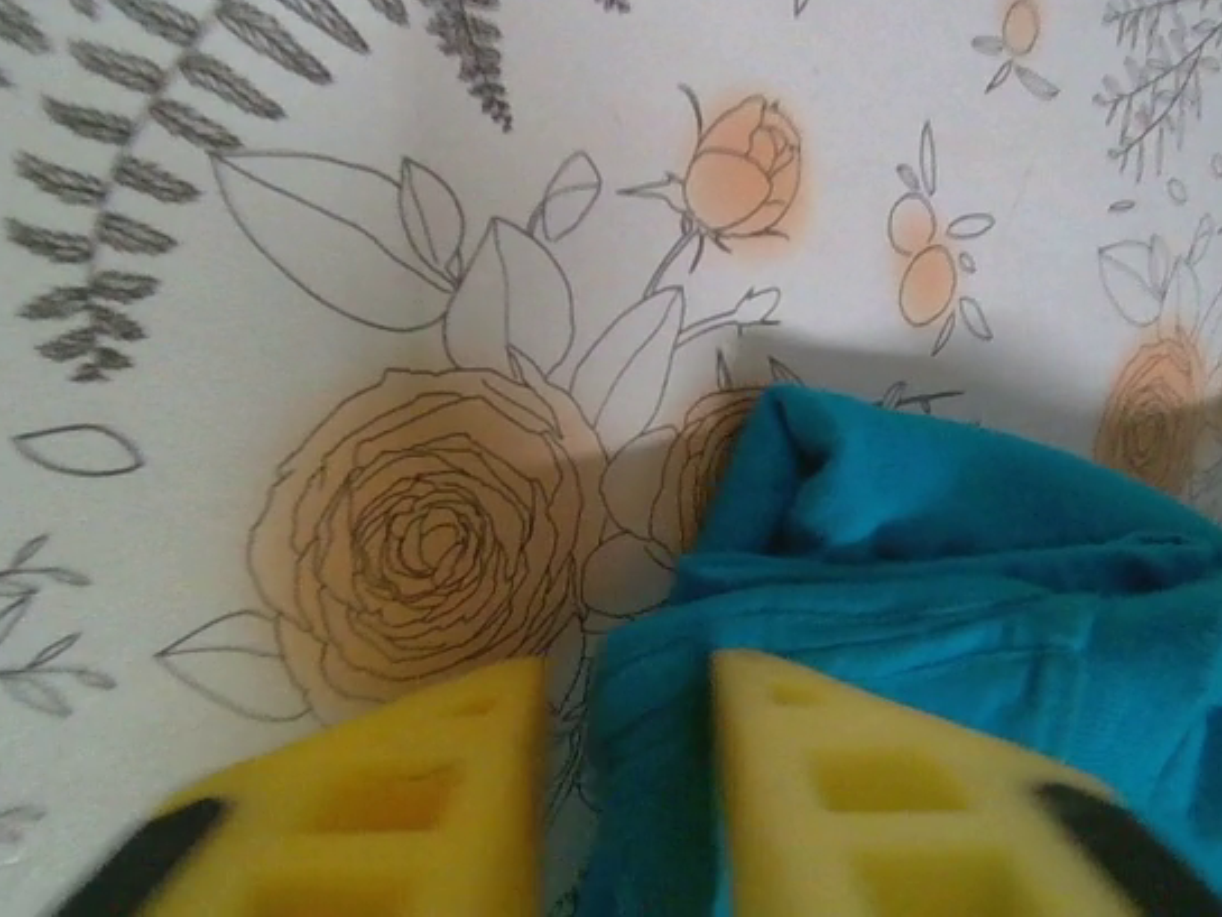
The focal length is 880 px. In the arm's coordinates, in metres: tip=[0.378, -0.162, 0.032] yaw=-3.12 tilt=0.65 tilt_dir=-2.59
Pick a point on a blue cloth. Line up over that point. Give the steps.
Blue cloth: pixel (994, 581)
Spot straight below the gripper: (619, 690)
Gap right in the picture ≈ 0.041 m
Gap up in the picture ≈ 0.008 m
Picture right, in the arm's axes = (cos(yaw), sin(yaw)) = (cos(-3.12), sin(-3.12)) = (-1.000, -0.022)
Picture up, in the arm's axes = (-sin(yaw), cos(yaw)) = (0.022, -1.000)
Move = gap right * picture right + gap up * picture up = 0.041 * (-1.000, -0.022) + 0.008 * (0.022, -1.000) = (-0.041, -0.009) m
Goal = tip + move = (0.378, -0.162) + (-0.041, -0.009) = (0.337, -0.171) m
Distance to move = sqrt((-0.041)^2 + (-0.009)^2) = 0.042 m
Lined up already (within 0.02 m)? 0.042 >= 0.02, so no
